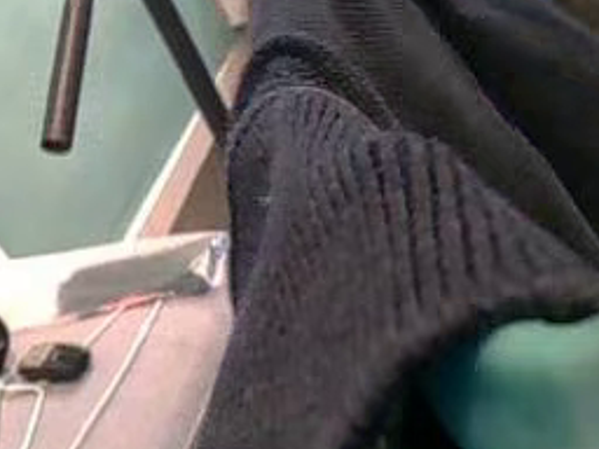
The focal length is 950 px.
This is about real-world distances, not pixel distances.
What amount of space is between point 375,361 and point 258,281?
0.030 meters

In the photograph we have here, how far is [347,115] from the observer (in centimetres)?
10.6

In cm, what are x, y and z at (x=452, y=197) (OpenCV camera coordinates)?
(1.2, -0.2, 7.8)

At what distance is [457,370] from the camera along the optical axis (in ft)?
0.225

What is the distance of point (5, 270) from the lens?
1.327 metres

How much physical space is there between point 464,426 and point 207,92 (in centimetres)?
54.7

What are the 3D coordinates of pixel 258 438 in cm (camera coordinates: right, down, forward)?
(-0.4, 1.8, 8.0)

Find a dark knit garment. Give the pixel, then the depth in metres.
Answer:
(396, 284), 0.072 metres

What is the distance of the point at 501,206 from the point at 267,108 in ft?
0.159

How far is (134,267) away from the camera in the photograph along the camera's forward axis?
3.864 ft

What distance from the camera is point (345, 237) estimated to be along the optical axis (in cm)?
8.2

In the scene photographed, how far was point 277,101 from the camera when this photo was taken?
120 millimetres

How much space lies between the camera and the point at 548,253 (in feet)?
0.235

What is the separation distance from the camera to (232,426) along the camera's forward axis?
8.6 cm
